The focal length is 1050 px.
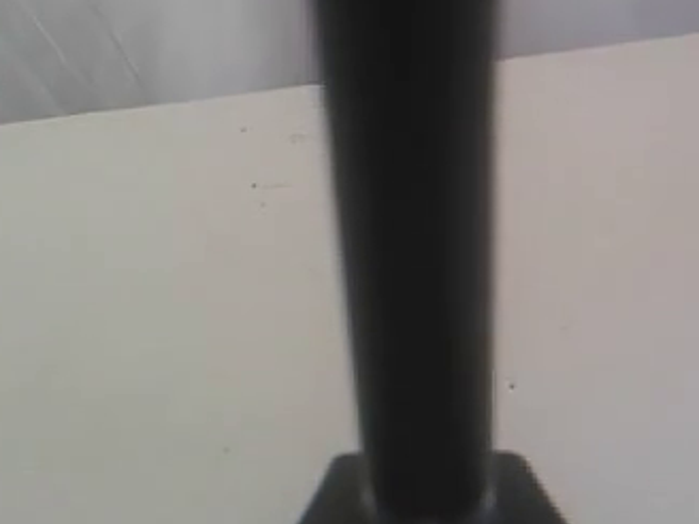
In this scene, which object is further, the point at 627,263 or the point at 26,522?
the point at 26,522

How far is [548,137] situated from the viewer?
457mm

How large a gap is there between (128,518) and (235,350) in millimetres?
80

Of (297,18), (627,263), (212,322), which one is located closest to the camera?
(627,263)

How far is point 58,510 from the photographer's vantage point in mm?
424

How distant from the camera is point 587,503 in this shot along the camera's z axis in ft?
1.109

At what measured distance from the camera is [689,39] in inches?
18.26

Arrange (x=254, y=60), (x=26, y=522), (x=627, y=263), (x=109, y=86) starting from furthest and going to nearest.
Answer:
(x=109, y=86) > (x=254, y=60) > (x=26, y=522) > (x=627, y=263)

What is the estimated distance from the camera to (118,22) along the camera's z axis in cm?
68.8

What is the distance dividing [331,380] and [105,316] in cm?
13.1

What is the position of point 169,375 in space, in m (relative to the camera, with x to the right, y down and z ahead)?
(-0.076, 0.048, 0.450)

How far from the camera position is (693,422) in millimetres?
342

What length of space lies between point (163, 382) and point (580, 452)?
0.185m

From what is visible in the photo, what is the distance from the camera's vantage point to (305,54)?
650 mm

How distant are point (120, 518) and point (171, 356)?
7.5 cm

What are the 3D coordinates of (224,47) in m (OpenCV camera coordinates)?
(-0.079, -0.136, 0.673)

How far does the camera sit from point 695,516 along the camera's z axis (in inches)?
12.65

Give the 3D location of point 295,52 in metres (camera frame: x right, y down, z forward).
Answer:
(-0.033, -0.130, 0.652)

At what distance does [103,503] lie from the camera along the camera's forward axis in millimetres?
417

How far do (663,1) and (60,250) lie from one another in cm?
34.2

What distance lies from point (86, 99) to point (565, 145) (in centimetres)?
42.4

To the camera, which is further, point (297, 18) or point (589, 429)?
point (297, 18)

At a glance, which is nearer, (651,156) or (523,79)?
(651,156)
